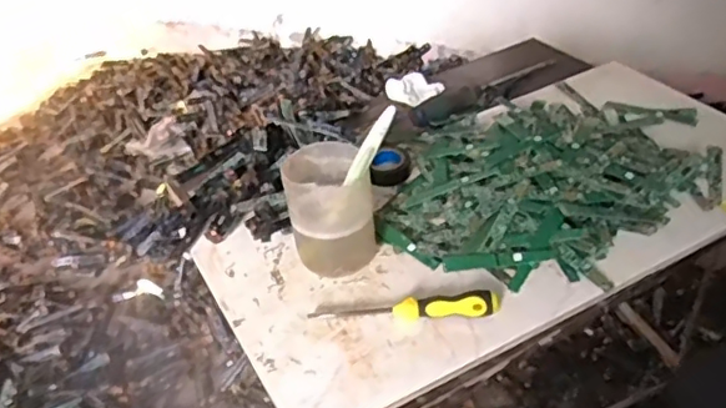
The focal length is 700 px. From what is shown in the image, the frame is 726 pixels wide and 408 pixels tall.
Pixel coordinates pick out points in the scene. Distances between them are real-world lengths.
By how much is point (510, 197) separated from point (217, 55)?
1.254 m

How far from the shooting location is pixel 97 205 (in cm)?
136.0

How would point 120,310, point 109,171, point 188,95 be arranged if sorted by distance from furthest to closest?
1. point 188,95
2. point 109,171
3. point 120,310

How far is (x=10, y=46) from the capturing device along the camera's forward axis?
5.449 feet

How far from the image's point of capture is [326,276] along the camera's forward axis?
62.2 cm

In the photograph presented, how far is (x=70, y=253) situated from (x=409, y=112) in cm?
78.1

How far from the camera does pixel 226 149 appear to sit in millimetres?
780

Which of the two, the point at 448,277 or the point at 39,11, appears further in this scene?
the point at 39,11

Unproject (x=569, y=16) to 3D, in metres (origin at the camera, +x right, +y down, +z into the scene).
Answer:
(0.408, -0.370, 1.396)

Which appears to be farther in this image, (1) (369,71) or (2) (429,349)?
(1) (369,71)

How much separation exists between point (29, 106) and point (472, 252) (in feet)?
4.837

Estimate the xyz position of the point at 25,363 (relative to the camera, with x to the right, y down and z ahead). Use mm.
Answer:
(-529, 250, 1069)

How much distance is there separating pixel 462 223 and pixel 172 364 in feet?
1.992

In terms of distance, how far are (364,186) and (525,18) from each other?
98.8cm

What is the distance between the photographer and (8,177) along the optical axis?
1456 mm

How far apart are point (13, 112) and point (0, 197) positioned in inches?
15.44

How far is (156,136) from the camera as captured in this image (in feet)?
5.017

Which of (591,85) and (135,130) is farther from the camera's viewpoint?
(135,130)

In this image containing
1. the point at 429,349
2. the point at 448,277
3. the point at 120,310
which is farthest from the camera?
the point at 120,310

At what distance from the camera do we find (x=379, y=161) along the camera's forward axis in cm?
75.5

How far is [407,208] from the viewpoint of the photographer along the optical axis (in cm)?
68.5

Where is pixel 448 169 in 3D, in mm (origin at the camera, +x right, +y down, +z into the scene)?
(87, -36, 714)

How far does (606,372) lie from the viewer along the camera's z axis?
0.998 m
